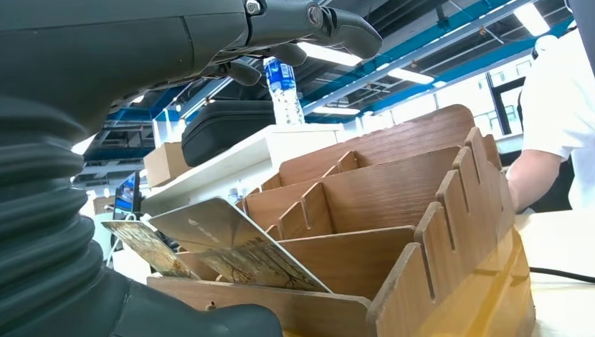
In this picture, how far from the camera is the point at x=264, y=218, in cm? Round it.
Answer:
28
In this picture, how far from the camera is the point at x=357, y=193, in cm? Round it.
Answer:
21
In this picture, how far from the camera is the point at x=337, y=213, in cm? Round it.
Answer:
22
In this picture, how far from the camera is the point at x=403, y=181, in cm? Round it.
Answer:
19
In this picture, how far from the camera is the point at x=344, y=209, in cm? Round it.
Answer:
22
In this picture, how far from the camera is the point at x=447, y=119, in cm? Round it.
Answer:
21
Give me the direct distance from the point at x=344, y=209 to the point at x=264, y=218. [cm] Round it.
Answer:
9
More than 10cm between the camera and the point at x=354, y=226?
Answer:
yes
